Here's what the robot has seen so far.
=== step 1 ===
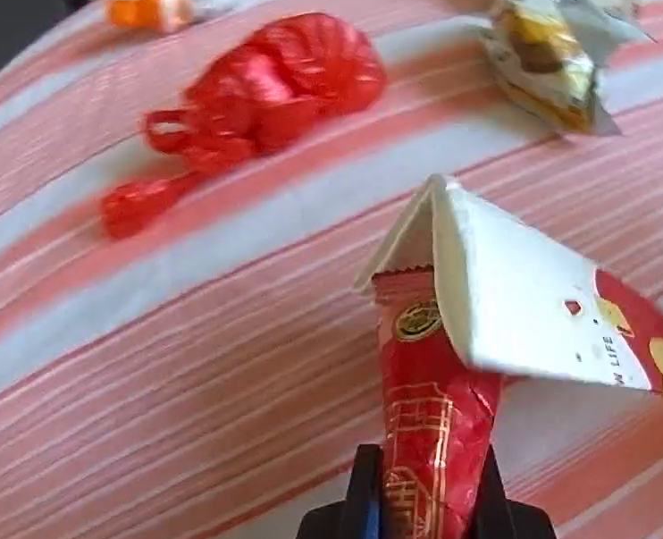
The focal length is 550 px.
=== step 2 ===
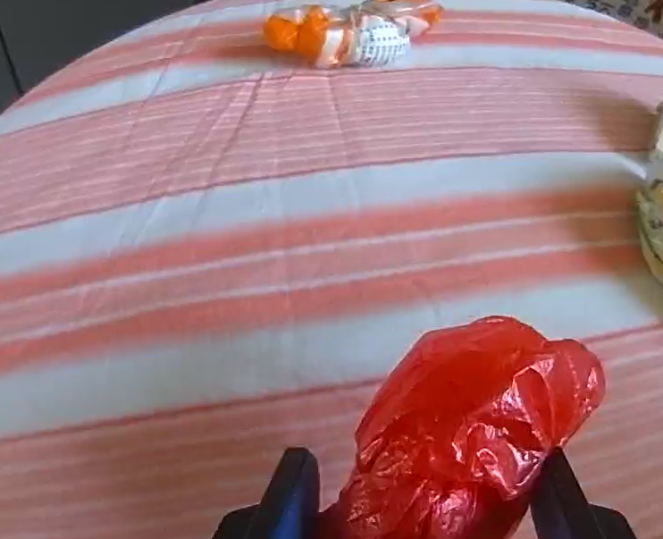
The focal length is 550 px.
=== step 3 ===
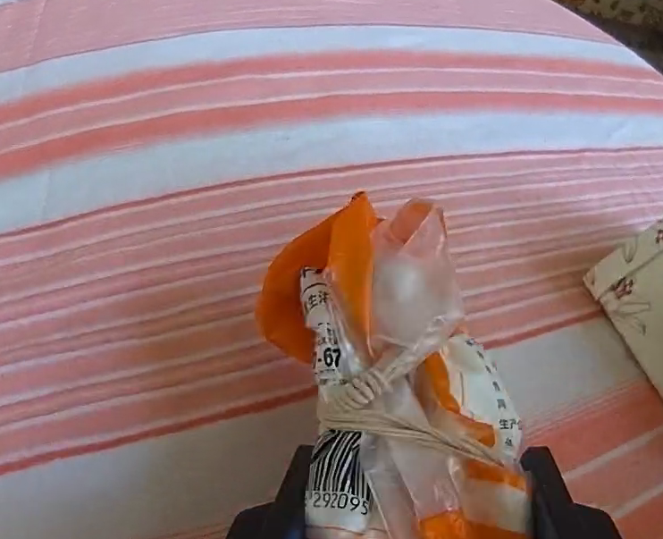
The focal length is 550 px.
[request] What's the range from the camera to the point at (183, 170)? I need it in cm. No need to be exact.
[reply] 18
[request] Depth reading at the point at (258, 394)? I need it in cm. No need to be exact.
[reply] 13
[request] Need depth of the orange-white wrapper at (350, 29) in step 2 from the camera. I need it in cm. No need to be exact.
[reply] 26
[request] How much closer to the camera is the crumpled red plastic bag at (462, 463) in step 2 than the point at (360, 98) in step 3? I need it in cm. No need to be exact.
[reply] 12
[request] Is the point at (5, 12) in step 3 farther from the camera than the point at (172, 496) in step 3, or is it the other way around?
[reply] point at (5, 12) in step 3
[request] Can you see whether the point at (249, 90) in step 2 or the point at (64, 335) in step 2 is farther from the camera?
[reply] point at (249, 90) in step 2
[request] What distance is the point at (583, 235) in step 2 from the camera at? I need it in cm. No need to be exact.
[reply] 21
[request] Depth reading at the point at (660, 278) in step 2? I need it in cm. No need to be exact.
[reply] 19
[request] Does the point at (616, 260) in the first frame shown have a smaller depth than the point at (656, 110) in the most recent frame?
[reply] yes
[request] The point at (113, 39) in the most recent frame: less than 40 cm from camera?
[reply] yes
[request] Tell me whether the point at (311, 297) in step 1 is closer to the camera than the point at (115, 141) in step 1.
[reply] yes
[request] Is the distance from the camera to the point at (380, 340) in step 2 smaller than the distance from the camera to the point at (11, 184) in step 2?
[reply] yes
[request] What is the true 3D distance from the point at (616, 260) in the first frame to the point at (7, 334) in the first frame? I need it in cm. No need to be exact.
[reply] 22
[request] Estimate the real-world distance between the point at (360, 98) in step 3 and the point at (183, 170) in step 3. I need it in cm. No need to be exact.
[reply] 8
